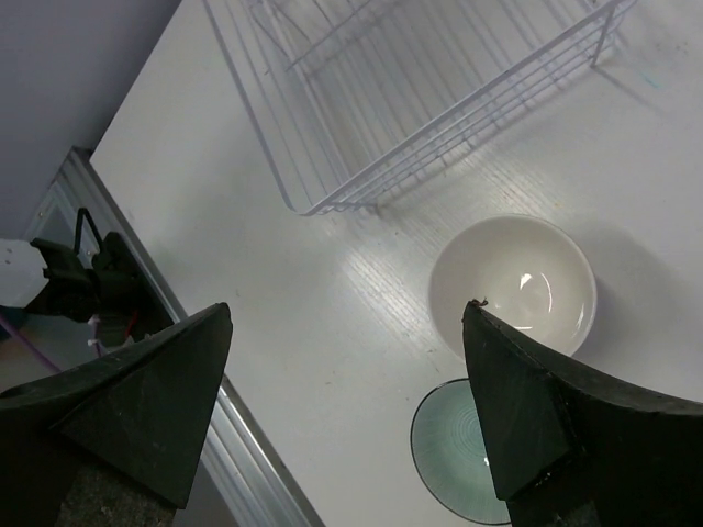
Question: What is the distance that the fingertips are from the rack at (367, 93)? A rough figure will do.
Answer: 15 inches.

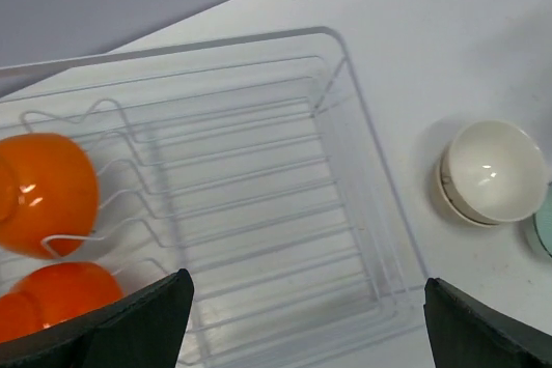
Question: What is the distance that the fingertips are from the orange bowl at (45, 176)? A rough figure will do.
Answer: 12 inches.

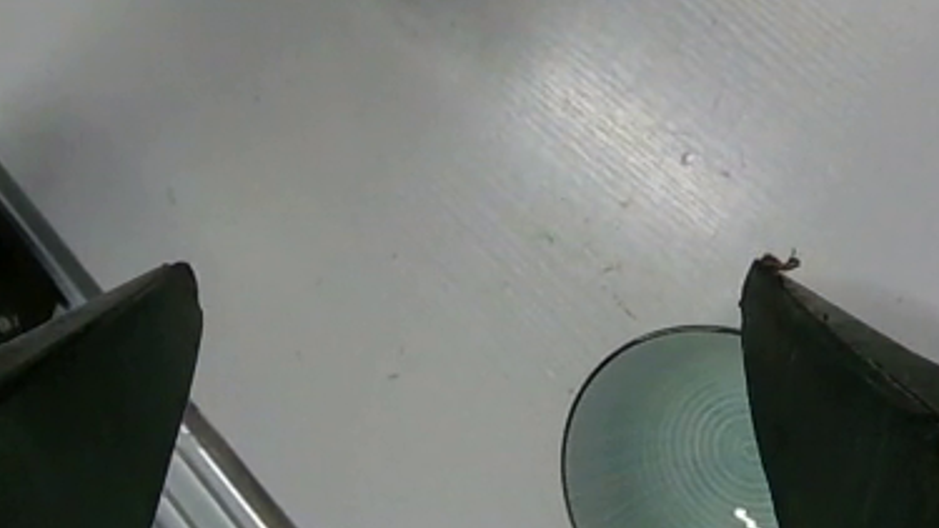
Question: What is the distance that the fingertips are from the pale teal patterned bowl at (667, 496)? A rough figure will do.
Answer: 9 inches.

